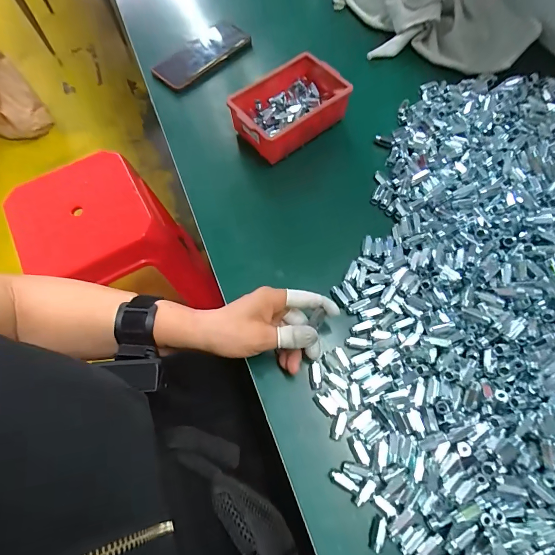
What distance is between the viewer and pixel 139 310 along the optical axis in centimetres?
32.0

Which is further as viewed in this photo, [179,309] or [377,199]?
[377,199]

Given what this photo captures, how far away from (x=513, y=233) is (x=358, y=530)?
337 millimetres

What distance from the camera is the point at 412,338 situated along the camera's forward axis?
1.175 ft

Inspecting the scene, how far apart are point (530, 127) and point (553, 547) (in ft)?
1.45

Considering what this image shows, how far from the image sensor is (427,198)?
16.82 inches

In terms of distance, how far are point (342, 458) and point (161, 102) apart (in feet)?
2.00

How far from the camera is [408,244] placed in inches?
16.17

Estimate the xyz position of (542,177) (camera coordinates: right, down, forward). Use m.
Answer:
(0.297, -0.112, 0.384)

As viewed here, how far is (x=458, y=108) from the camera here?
1.563 feet

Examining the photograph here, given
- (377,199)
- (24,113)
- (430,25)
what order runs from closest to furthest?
(377,199) < (430,25) < (24,113)

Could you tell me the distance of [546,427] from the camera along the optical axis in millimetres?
309

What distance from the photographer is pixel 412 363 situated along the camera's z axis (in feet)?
1.15

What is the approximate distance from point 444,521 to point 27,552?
317 mm

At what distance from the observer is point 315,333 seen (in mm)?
318

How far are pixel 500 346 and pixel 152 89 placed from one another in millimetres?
633

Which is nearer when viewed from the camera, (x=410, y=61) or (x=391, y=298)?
(x=391, y=298)

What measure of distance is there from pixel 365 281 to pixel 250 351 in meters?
0.17

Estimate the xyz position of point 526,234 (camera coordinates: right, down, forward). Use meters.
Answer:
(0.268, -0.047, 0.369)

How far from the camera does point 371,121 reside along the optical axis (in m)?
0.66

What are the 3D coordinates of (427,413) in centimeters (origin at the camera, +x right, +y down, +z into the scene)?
(14.7, 13.3, 33.7)

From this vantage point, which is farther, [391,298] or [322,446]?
[391,298]

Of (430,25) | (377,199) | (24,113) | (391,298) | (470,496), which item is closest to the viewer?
(470,496)
